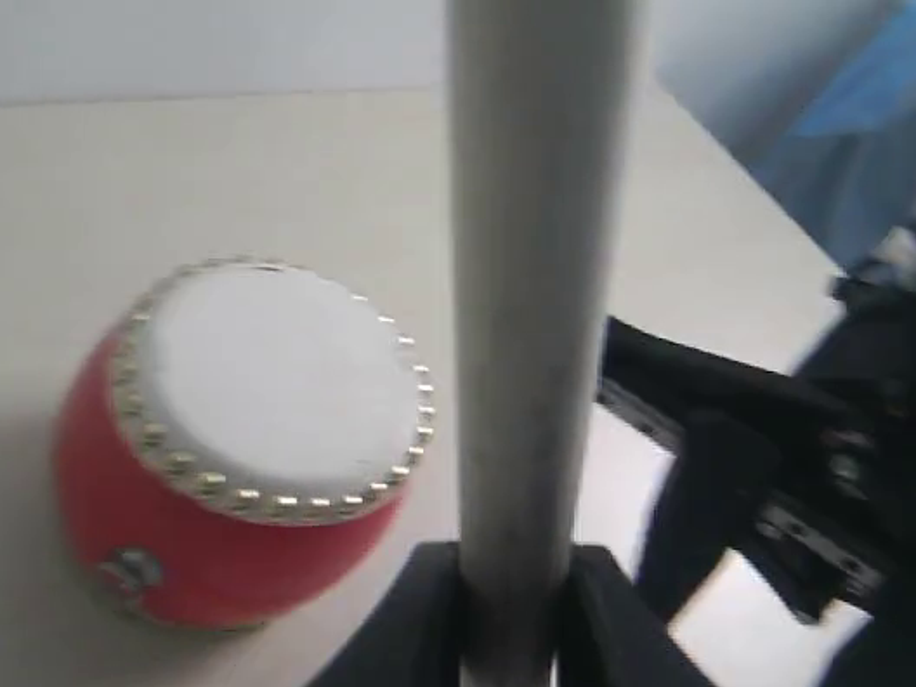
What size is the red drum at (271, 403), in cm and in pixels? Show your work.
Real size ≈ 15.1 cm
Edges: (109, 590), (362, 299)
Size in the image = √((362 − 109)² + (590 − 299)²) = 386 px
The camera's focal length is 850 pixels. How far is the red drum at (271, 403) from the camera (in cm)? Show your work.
Depth = focal length × real size ÷ size in the image = 850 × 15.1 ÷ 386 = 33.3 cm
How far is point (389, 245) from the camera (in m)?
0.593
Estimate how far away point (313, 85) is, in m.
0.672
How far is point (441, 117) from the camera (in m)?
0.741
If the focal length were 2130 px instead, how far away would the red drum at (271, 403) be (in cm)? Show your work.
Depth = focal length × real size ÷ size in the image = 2130 × 15.1 ÷ 386 = 83.3 cm
